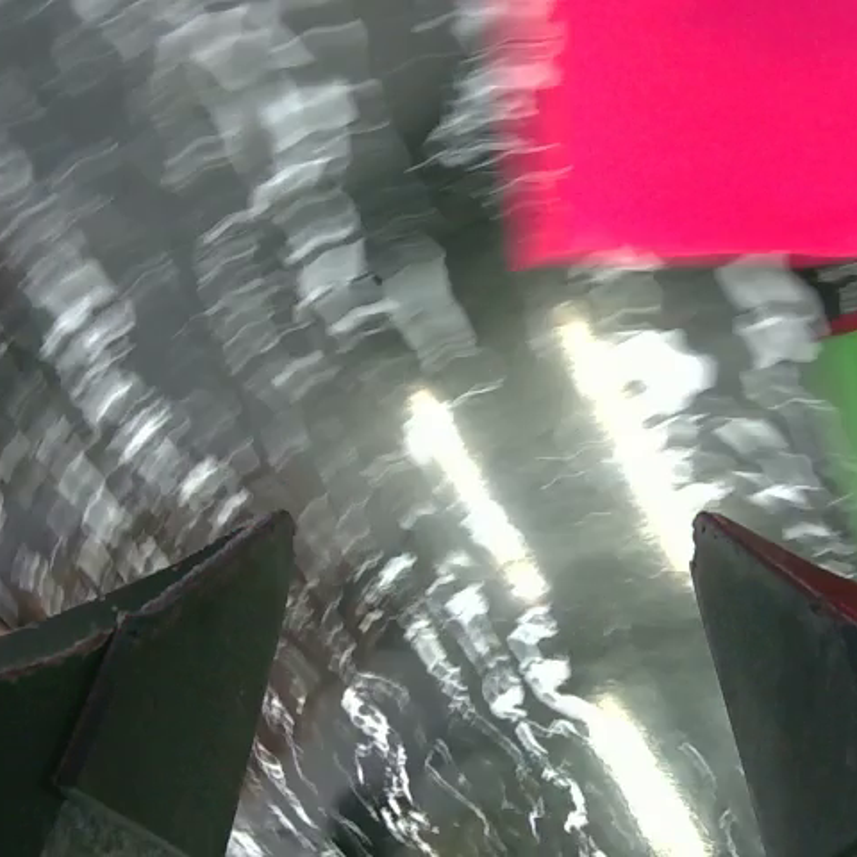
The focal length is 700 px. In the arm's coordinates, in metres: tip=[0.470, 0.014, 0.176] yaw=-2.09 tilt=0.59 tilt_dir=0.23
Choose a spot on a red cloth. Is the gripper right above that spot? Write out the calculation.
Red cloth: at (713, 125)
Where the gripper would land: (664, 315)
Offset right in the picture ≈ 0.019 m
Offset up in the picture ≈ 0.074 m
Picture right, in the arm's axes = (cos(yaw), sin(yaw)) = (cos(-2.09), sin(-2.09)) = (-0.496, -0.868)
Picture up, in the arm's axes = (-sin(yaw), cos(yaw)) = (0.868, -0.496)
Move = offset right × picture right + offset up × picture up = 0.019 × (-0.496, -0.868) + 0.074 × (0.868, -0.496) = (0.055, -0.053) m
Target = tip + move = (0.470, 0.014) + (0.055, -0.053) = (0.525, -0.039) m
Distance to move = √(0.055² + (-0.053)²) = 0.076 m
Lined up (within 0.02 m)? 0.076 ≥ 0.02, so no
